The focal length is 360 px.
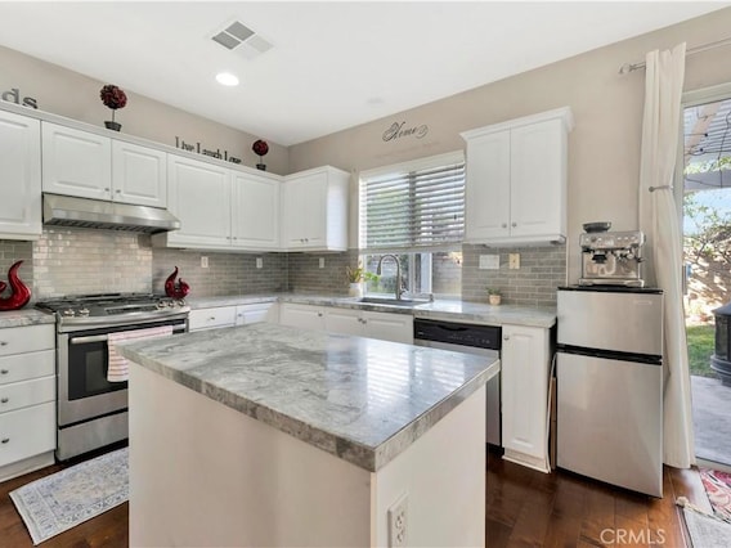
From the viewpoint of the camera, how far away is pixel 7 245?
2505 mm

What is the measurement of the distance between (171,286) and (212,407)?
8.48ft

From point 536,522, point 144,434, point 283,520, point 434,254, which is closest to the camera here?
point 283,520

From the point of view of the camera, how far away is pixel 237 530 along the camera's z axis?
97 cm

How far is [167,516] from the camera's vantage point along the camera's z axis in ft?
3.99

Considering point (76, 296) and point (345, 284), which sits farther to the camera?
point (345, 284)

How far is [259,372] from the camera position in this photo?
108 cm

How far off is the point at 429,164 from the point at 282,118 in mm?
1600

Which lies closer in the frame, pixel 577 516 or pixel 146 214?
pixel 577 516

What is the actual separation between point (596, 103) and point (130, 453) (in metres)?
3.36

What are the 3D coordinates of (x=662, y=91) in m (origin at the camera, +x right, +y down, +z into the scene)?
(1.83, -1.12, 2.17)

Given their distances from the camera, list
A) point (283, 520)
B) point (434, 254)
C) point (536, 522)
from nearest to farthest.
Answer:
1. point (283, 520)
2. point (536, 522)
3. point (434, 254)

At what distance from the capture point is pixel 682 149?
2.22m

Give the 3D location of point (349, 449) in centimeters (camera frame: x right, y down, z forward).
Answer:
(-3, 32, 66)

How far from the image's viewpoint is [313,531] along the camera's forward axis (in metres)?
0.78

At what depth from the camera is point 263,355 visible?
4.15 ft

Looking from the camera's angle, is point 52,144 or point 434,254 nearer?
point 52,144

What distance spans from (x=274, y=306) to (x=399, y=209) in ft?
5.25

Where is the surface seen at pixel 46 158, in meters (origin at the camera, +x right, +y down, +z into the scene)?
(-2.15, -0.78, 2.43)

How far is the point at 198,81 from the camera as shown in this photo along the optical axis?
115 inches

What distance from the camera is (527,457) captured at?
2225 mm

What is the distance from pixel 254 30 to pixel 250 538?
2.66m

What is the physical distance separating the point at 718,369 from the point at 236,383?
280 centimetres
